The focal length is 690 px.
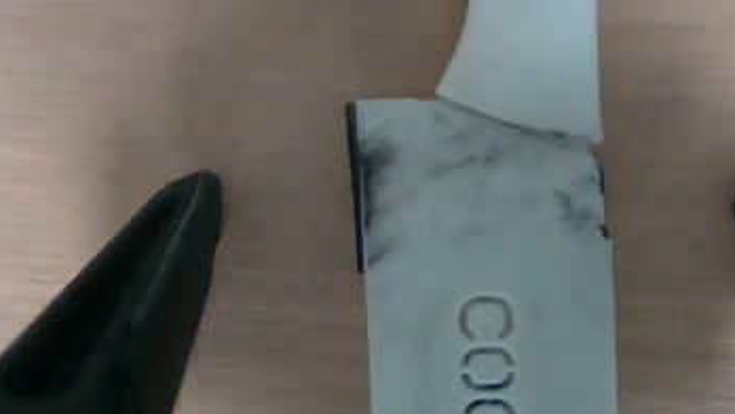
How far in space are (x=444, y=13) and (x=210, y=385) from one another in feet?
0.30

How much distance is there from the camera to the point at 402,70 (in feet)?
0.46

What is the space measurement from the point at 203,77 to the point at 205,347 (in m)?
0.06

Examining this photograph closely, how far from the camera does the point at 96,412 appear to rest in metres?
0.09

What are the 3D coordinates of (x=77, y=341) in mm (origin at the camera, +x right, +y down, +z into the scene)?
(-38, 18, 94)

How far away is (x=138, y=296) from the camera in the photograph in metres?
0.10

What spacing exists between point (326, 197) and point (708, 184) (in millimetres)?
77

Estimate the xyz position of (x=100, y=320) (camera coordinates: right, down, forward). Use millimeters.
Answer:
(-36, 15, 97)

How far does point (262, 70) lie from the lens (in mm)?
143

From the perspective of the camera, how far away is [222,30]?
0.465 feet

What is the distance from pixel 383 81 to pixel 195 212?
0.05 m

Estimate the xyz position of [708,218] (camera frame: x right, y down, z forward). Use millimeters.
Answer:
(69, 2, 133)

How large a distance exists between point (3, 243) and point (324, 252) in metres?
0.07

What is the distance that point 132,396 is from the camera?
0.307 ft

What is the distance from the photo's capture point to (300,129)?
143mm

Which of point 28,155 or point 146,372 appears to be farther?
point 28,155

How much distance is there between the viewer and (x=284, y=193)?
0.14m

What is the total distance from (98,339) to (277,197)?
0.06 m

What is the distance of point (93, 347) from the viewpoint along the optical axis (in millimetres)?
92

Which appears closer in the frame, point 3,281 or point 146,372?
point 146,372
